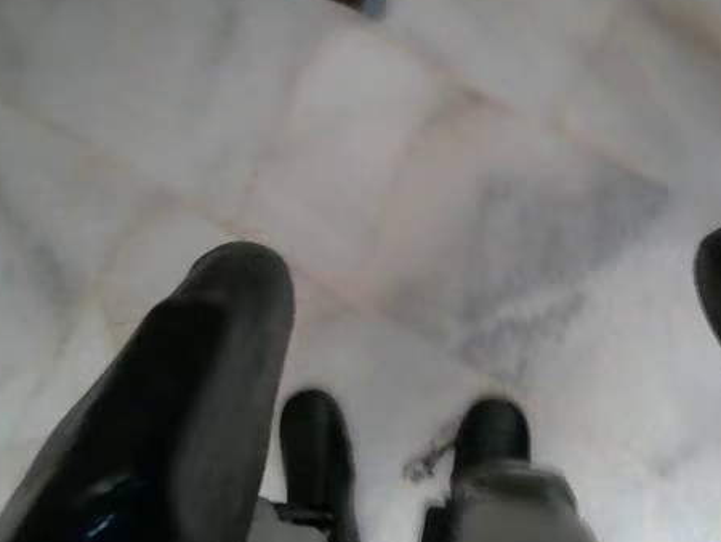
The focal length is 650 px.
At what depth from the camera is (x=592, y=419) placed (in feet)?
2.008

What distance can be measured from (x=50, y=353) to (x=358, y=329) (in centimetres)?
35.3

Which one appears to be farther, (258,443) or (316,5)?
(316,5)

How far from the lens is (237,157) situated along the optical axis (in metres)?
0.714

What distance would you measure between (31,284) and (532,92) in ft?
1.963

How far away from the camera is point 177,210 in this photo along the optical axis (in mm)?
728

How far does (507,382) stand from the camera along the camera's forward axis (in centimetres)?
63.1

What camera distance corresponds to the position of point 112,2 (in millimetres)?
822

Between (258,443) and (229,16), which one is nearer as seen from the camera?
(258,443)

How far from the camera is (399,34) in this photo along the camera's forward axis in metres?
0.677

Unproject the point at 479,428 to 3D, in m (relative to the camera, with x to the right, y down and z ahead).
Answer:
(0.115, 0.151, 0.620)

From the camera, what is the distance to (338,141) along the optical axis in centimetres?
68.5

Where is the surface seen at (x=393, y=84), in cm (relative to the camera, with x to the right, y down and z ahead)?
(3.5, -19.7, 67.5)

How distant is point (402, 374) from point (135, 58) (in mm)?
496

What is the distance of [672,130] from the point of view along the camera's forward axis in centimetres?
61.0

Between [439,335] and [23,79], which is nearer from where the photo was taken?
[439,335]

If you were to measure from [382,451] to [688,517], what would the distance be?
295 millimetres

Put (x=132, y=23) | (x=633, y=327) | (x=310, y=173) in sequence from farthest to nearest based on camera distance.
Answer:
(x=132, y=23) → (x=310, y=173) → (x=633, y=327)

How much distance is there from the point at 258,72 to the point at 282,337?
2.176 ft

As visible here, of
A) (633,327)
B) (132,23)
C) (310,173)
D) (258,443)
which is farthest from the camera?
(132,23)

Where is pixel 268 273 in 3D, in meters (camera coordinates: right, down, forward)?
(-0.013, 0.000, 0.095)

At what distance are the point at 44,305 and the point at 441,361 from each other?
454 millimetres

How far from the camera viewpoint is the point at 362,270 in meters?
0.671
